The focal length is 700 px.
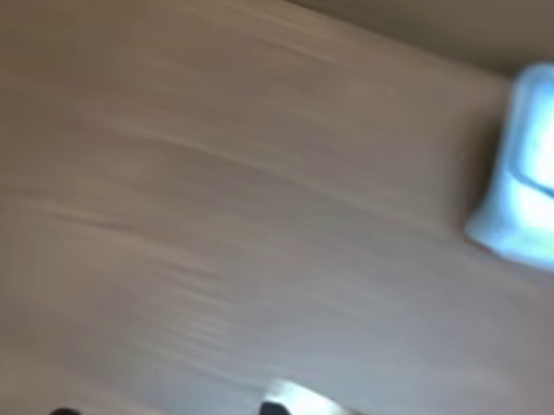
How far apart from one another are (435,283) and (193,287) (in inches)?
7.46

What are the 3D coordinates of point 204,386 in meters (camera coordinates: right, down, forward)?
(-0.054, 0.132, 0.514)

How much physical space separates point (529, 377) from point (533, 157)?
165 millimetres

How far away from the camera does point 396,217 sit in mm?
595

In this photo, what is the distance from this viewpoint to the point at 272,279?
1.820ft

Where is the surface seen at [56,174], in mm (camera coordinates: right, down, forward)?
(-179, -27, 547)

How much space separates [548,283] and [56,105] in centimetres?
42.1

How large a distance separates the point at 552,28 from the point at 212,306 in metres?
0.352

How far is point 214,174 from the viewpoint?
576 millimetres

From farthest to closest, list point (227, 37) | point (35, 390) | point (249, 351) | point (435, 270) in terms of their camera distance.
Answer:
point (227, 37) > point (435, 270) > point (249, 351) > point (35, 390)

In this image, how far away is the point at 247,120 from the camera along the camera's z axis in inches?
23.59

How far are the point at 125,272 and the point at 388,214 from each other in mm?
218

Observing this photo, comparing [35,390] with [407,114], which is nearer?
[35,390]

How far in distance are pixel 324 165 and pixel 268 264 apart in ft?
0.327

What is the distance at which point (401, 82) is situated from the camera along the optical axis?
2.106ft

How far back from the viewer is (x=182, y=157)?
57.5 cm

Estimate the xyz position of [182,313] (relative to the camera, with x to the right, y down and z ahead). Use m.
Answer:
(-0.072, 0.081, 0.530)

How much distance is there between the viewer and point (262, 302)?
0.546m

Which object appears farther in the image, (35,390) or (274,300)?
(274,300)

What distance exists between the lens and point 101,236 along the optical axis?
53.7cm

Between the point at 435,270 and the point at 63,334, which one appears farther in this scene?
the point at 435,270

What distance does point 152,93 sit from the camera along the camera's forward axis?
1.938ft

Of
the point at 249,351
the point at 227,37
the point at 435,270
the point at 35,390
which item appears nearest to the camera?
the point at 35,390
